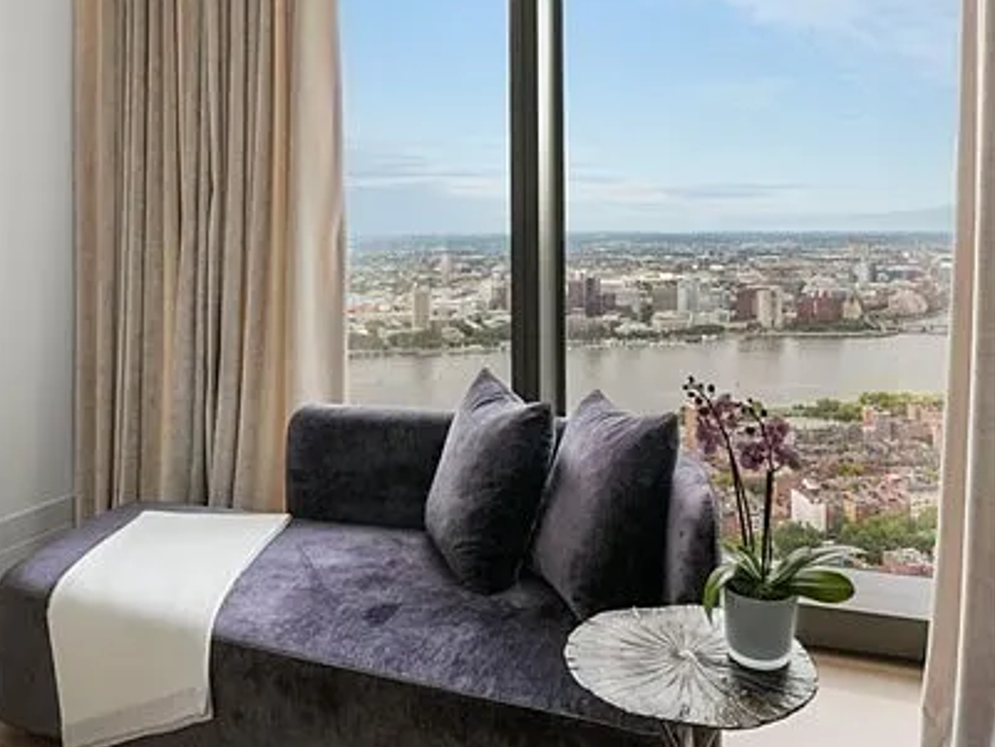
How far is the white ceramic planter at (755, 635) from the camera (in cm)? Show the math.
Edge pixels: (759, 598), (759, 671)
Actual size ≈ 11.4 cm
Size in the image = 671 - 598 = 73 px
Focal length ≈ 1020 px
Depth = focal length × actual size / size in the image = 1020 × 11.4 / 73 = 159.3 cm
